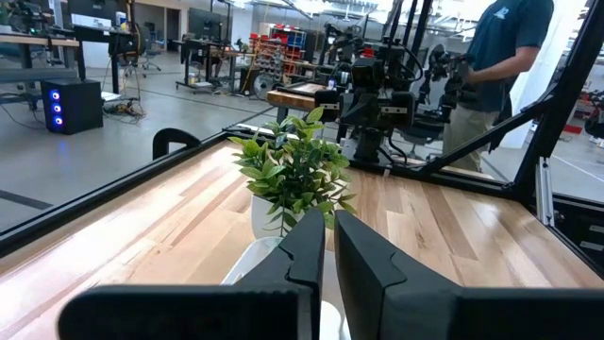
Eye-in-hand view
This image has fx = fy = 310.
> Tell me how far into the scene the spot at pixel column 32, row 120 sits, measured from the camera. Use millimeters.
3240 mm
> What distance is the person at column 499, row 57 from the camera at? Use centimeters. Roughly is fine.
136 cm
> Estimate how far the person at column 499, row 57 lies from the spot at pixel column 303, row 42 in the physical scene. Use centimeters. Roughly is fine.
298 cm
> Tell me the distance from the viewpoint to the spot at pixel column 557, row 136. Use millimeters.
640 mm
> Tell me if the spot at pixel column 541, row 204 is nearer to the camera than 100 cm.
yes
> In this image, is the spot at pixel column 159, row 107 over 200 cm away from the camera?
yes
